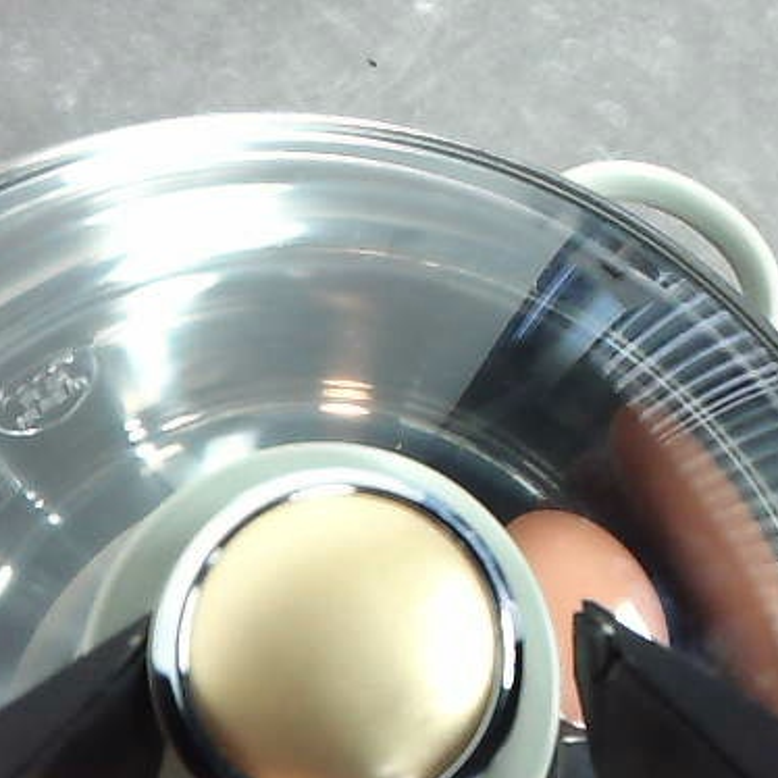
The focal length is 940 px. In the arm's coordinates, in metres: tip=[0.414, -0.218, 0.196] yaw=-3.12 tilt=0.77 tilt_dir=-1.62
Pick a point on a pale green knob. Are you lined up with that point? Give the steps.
Pale green knob: pixel (344, 645)
Going straight down, the gripper lands at: (374, 638)
Offset right in the picture ≈ -0.004 m
Offset up in the picture ≈ -0.004 m
Picture right, in the arm's axes = (cos(yaw), sin(yaw)) = (cos(-3.12), sin(-3.12)) = (-1.000, -0.022)
Picture up, in the arm's axes = (-sin(yaw), cos(yaw)) = (0.022, -1.000)
Move = offset right * picture right + offset up * picture up = -0.004 * (-1.000, -0.022) + (-0.004) * (0.022, -1.000) = (0.004, 0.004) m
Target = tip + move = (0.414, -0.218) + (0.004, 0.004) = (0.418, -0.214) m
Distance to move = sqrt(0.004^2 + 0.004^2) = 0.006 m
Lined up (within 0.02 m)? 0.006 < 0.02, so yes
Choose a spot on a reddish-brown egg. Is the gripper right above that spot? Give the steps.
Reddish-brown egg: pixel (593, 575)
Going straight down, the gripper lands at: (374, 638)
Offset right in the picture ≈ 0.063 m
Offset up in the picture ≈ 0.039 m
Picture right, in the arm's axes = (cos(yaw), sin(yaw)) = (cos(-3.12), sin(-3.12)) = (-1.000, -0.022)
Picture up, in the arm's axes = (-sin(yaw), cos(yaw)) = (0.022, -1.000)
Move = offset right * picture right + offset up * picture up = 0.063 * (-1.000, -0.022) + 0.039 * (0.022, -1.000) = (-0.062, -0.040) m
Target = tip + move = (0.414, -0.218) + (-0.062, -0.040) = (0.352, -0.258) m
Distance to move = sqrt((-0.062)^2 + (-0.040)^2) = 0.074 m
Lined up (within 0.02 m)? 0.074 >= 0.02, so no
